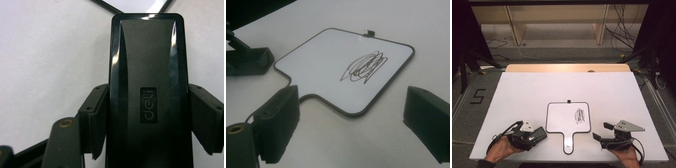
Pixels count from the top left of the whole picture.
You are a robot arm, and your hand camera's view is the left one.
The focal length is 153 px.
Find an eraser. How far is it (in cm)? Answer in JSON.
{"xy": [148, 91], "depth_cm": 8.6}
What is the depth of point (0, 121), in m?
0.118
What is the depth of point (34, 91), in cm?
12.3
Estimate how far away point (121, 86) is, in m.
0.086
